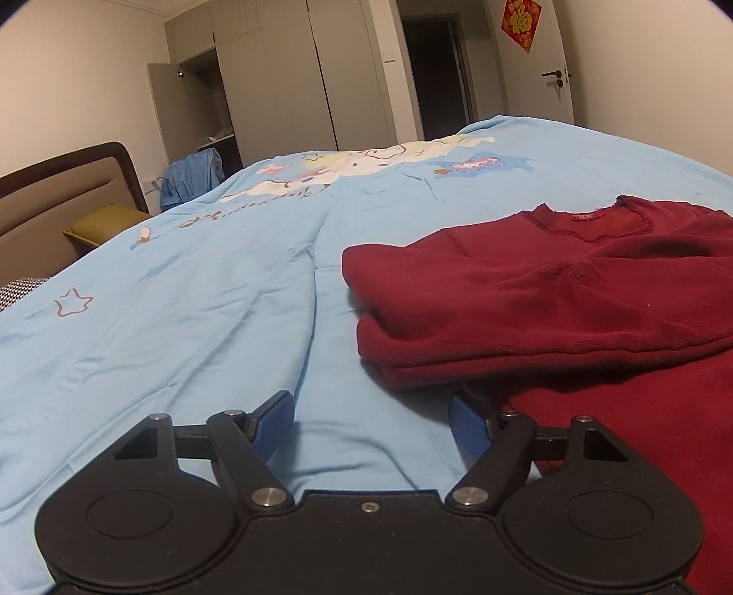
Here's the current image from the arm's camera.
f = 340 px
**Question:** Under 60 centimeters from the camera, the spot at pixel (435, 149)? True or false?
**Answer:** False.

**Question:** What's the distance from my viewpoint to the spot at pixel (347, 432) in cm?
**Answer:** 16.2

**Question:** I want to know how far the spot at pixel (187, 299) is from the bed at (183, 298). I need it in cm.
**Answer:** 1.1

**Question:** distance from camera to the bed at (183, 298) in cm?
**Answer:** 34.2

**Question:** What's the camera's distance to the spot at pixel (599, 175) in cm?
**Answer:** 49.8

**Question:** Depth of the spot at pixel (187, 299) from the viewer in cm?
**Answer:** 33.6

